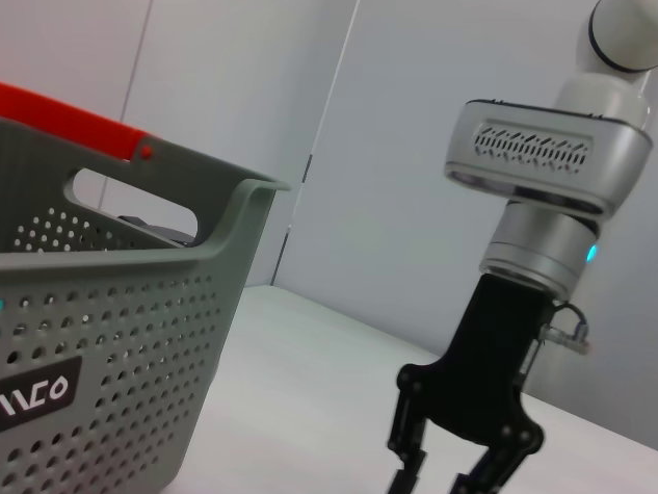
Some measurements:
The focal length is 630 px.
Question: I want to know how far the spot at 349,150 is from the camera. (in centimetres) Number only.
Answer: 92.7

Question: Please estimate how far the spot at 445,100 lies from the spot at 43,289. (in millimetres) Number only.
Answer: 745

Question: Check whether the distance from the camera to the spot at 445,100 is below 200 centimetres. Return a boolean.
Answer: true

